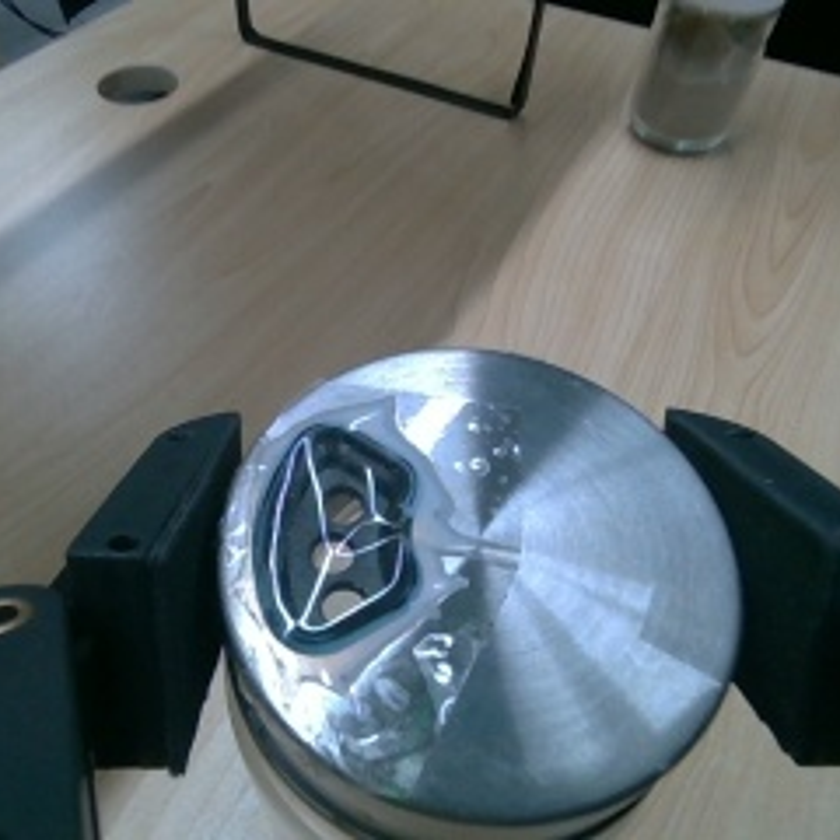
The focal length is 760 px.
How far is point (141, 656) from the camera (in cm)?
7.2
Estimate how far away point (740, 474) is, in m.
0.09
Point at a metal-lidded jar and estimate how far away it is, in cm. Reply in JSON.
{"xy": [488, 579], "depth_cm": 7.9}
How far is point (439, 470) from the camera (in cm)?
8.7
